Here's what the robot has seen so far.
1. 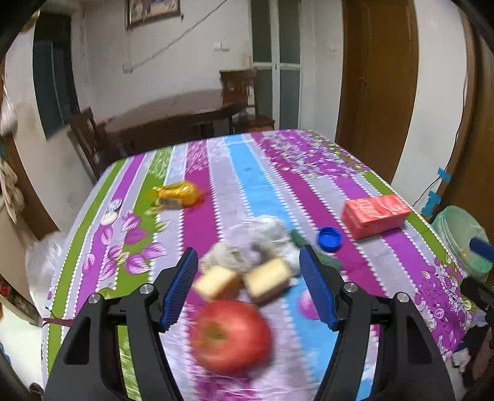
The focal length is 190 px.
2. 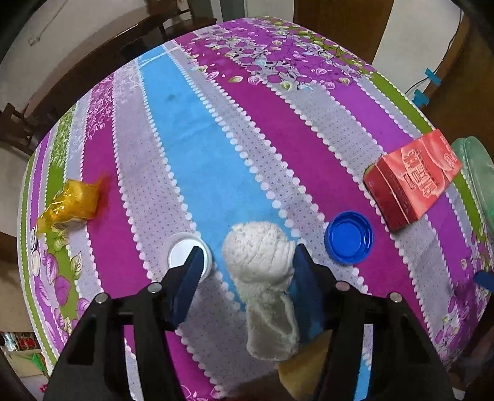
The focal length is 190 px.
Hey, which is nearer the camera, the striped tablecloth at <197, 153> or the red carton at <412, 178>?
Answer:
the red carton
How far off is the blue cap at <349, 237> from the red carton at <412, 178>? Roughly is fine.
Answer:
70 millimeters
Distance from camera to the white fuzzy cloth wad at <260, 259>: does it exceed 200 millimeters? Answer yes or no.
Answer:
no
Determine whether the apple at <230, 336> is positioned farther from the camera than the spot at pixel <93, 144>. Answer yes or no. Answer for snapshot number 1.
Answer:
no
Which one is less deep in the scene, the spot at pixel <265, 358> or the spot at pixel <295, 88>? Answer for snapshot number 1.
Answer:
the spot at pixel <265, 358>
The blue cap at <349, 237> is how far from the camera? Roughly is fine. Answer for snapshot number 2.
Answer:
131 millimeters
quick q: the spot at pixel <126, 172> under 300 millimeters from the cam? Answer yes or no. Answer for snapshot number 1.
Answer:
no
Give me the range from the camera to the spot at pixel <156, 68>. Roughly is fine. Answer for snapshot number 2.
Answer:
239 millimeters
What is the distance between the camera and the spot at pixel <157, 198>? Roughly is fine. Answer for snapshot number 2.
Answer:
156 millimeters
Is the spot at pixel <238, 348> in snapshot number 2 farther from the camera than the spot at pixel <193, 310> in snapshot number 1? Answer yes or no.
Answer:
no
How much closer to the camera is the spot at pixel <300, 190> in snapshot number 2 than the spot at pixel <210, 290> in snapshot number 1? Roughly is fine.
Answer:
24 millimeters
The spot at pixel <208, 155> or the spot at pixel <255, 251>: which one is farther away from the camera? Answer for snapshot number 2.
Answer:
the spot at pixel <208, 155>
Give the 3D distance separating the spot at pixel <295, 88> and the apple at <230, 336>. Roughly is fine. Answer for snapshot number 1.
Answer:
2579 millimeters
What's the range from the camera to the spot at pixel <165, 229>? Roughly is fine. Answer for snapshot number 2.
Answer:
147 millimeters
